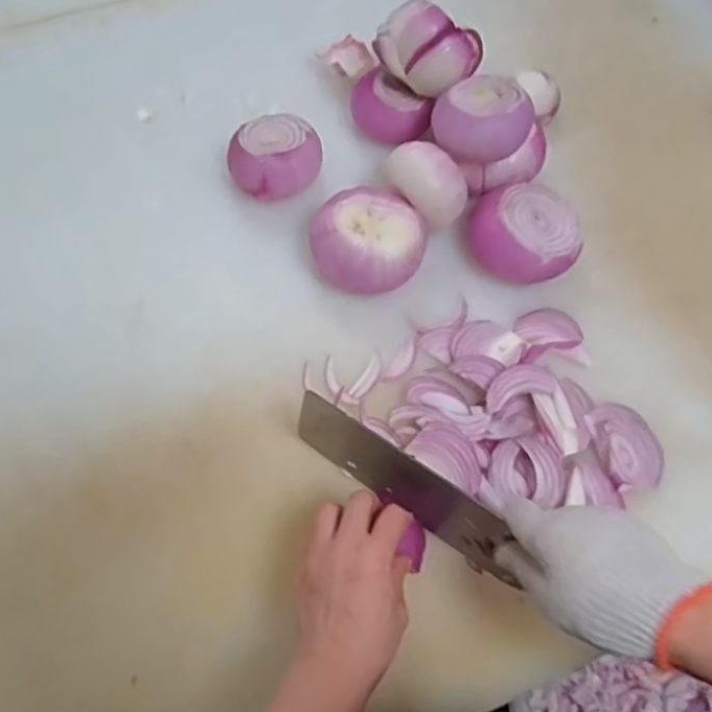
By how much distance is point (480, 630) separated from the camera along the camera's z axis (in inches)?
19.25

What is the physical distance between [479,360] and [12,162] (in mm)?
490

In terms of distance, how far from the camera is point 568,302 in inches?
25.49

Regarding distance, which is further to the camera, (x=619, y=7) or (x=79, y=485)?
(x=619, y=7)

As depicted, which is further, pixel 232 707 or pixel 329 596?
pixel 232 707

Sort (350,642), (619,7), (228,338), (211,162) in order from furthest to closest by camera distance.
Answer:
(619,7)
(211,162)
(228,338)
(350,642)

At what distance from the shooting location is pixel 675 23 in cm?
76.3

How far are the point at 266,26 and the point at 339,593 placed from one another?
23.52 inches

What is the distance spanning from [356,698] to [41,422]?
332 millimetres

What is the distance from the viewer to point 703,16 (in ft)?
2.522

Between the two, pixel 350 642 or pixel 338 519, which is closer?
pixel 350 642

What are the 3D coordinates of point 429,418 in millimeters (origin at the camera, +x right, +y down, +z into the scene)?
(58, 52, 537)

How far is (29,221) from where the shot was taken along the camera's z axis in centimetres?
59.2

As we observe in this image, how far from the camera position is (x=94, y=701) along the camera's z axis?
43.4 cm

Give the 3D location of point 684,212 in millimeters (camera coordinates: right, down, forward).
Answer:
(317, -140, 666)

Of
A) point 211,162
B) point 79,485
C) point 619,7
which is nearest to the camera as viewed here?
point 79,485

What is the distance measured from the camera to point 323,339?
22.63 inches

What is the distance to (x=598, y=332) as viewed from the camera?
0.634 meters

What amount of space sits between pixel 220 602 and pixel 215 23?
59.5 centimetres

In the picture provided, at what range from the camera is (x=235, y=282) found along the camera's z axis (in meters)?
0.588

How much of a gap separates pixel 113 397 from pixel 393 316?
259mm

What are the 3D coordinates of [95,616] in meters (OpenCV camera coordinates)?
(-0.193, 0.193, 0.458)

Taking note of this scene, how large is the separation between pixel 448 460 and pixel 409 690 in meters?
0.169
